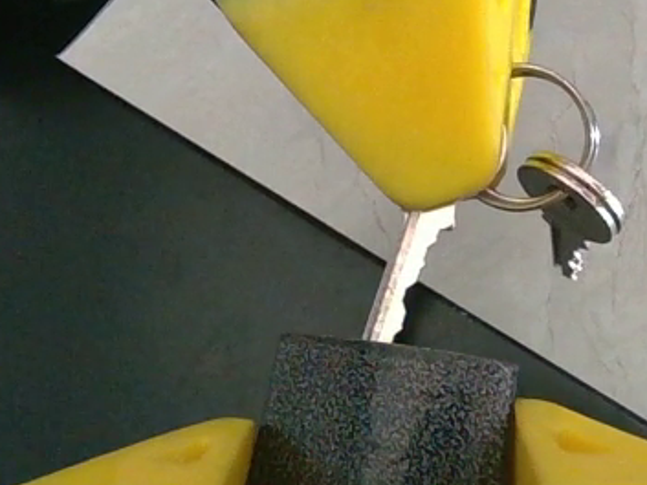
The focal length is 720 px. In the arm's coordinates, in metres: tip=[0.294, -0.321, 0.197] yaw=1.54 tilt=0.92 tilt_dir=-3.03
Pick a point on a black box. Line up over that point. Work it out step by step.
Black box: at (380, 469)
Going straight down, the gripper lands at: (378, 450)
Gap right in the image ≈ 0.002 m
Gap up in the image ≈ -0.002 m
Image right, in the arm's axes = (cos(yaw), sin(yaw)) = (cos(1.54), sin(1.54)) = (0.031, 1.000)
Image up, in the arm's axes = (-sin(yaw), cos(yaw)) = (-1.000, 0.031)
Move = gap right * image right + gap up * image up = 0.002 * (0.031, 1.000) + (-0.002) * (-1.000, 0.031) = (0.002, 0.002) m
New position = tip + move = (0.294, -0.321) + (0.002, 0.002) = (0.296, -0.319) m
Distance to move = sqrt(0.002^2 + 0.002^2) = 0.003 m
Lined up before moving (within 0.02 m)? 0.003 < 0.02, so yes
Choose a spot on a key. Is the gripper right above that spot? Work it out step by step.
Key: at (404, 257)
Going straight down, the gripper lands at: (378, 450)
Gap right in the image ≈ 0.005 m
Gap up in the image ≈ 0.025 m
Image right, in the arm's axes = (cos(yaw), sin(yaw)) = (cos(1.54), sin(1.54)) = (0.031, 1.000)
Image up, in the arm's axes = (-sin(yaw), cos(yaw)) = (-1.000, 0.031)
Move = gap right * image right + gap up * image up = 0.005 * (0.031, 1.000) + 0.025 * (-1.000, 0.031) = (-0.025, 0.006) m
New position = tip + move = (0.294, -0.321) + (-0.025, 0.006) = (0.269, -0.315) m
Distance to move = sqrt((-0.025)^2 + 0.006^2) = 0.026 m
Lined up (within 0.02 m)? 0.026 >= 0.02, so no
